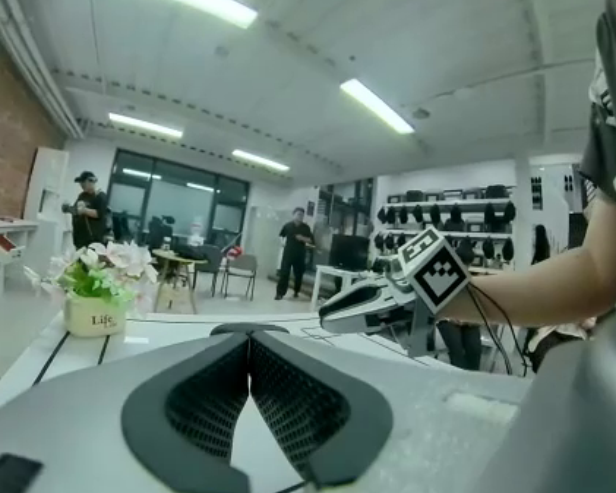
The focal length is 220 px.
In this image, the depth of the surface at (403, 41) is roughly 4.9 feet.
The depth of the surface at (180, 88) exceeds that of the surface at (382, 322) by 6.2 feet.
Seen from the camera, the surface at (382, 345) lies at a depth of 1.9 feet.
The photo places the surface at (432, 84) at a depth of 6.5 feet.
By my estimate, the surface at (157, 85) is 6.7 feet from the camera.
